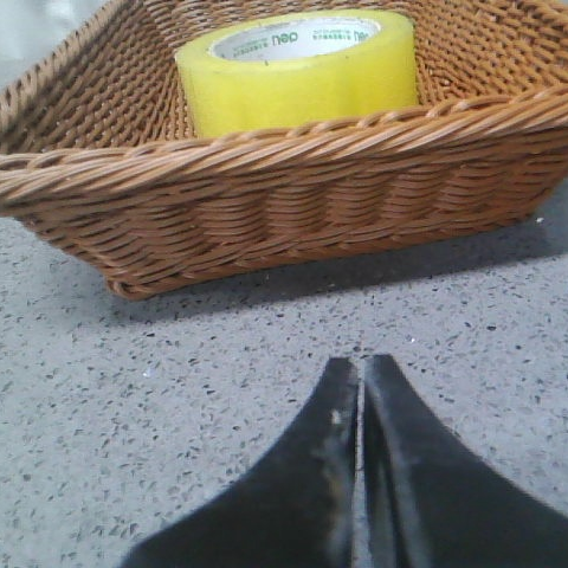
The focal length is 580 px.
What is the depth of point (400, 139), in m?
0.16
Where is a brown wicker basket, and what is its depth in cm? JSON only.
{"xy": [90, 156], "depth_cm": 16.8}
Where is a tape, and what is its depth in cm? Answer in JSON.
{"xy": [290, 70], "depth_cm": 23.3}
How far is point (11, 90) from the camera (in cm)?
22.3
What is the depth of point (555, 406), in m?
0.17
